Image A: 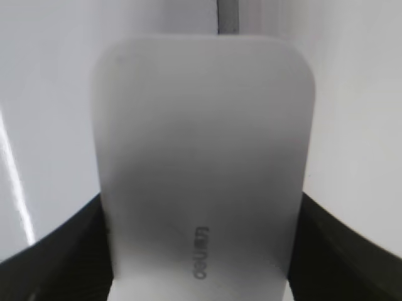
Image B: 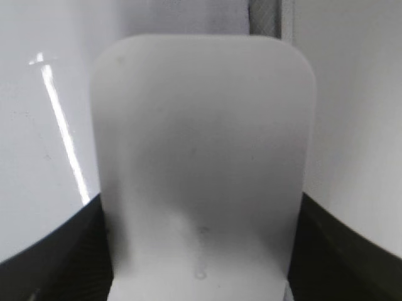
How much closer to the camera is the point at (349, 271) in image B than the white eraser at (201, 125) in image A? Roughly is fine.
24mm
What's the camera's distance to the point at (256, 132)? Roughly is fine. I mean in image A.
~90mm
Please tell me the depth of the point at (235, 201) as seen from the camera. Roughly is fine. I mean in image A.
~97mm
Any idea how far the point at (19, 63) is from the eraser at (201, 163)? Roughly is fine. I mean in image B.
~131mm
